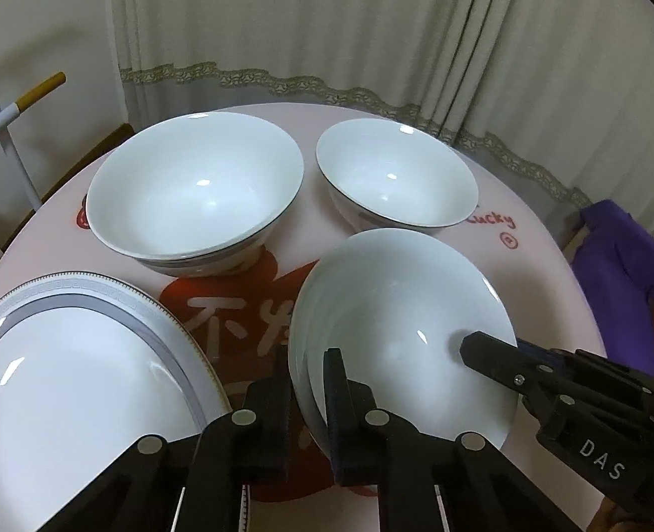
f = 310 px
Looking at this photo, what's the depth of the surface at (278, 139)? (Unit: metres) I'd say 0.247m.
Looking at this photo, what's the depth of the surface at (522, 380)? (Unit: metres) I'd say 0.115m.
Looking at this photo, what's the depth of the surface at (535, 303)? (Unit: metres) I'd say 0.276m.
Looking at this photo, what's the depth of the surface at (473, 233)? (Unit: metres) I'd say 0.317m.
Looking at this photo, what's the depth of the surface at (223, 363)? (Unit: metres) I'd say 0.184m.
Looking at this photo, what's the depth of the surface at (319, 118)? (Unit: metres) I'd say 0.409m.
